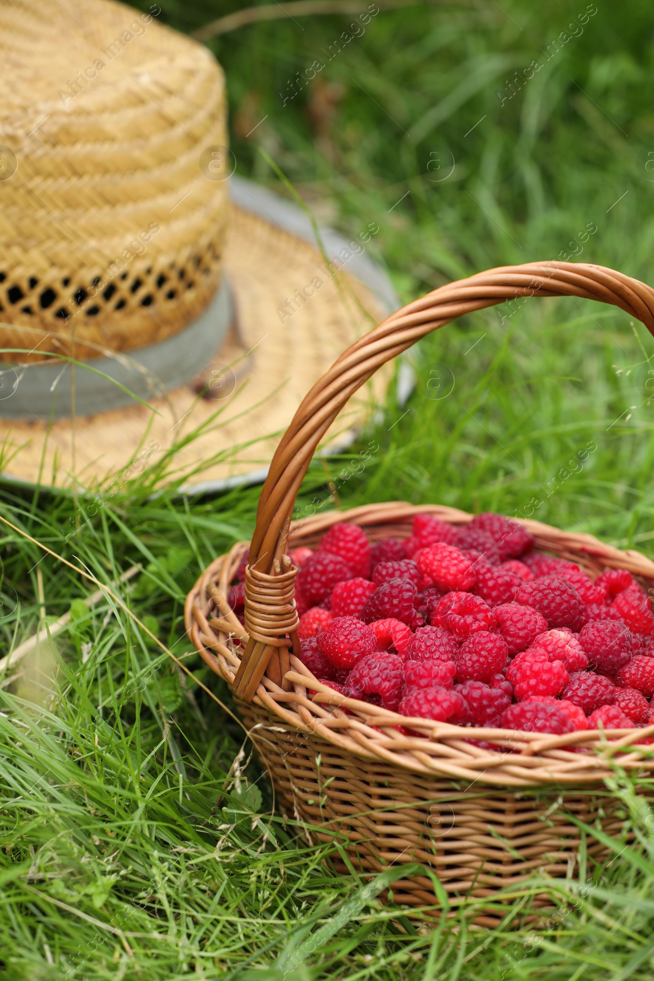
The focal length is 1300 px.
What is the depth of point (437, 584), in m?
0.527
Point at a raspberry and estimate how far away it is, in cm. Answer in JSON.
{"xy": [433, 704], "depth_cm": 44.8}
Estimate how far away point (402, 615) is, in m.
0.507
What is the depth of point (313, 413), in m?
0.452
